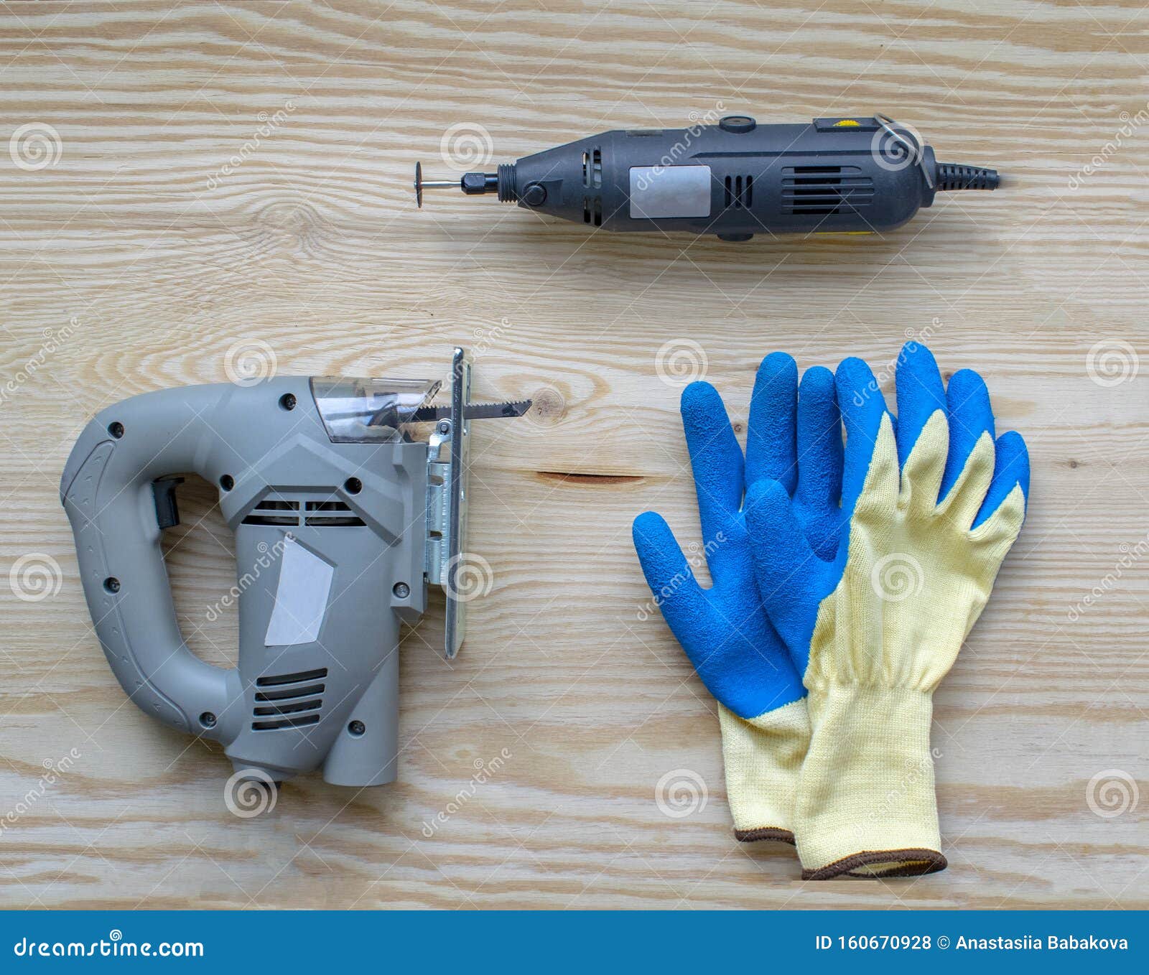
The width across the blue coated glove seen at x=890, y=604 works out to 3.8 inches.
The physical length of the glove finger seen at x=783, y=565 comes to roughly 3.3 inches.
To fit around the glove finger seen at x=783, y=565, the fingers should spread 1.1 inches.
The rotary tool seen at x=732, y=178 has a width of 2.0 inches.
